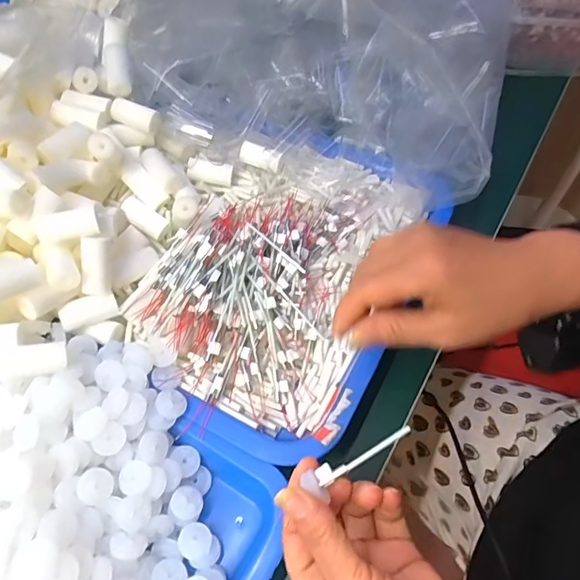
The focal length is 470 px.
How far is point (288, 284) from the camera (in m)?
0.363
